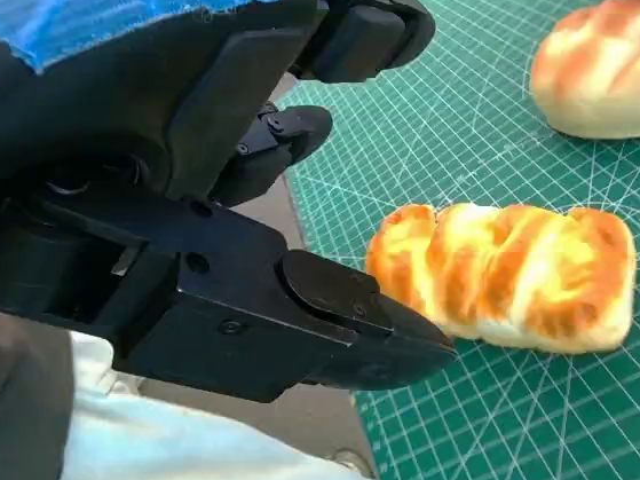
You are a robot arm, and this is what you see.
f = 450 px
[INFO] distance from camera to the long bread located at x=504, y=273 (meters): 0.169
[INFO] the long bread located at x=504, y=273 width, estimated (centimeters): 5.6
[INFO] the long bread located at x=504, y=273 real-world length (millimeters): 103
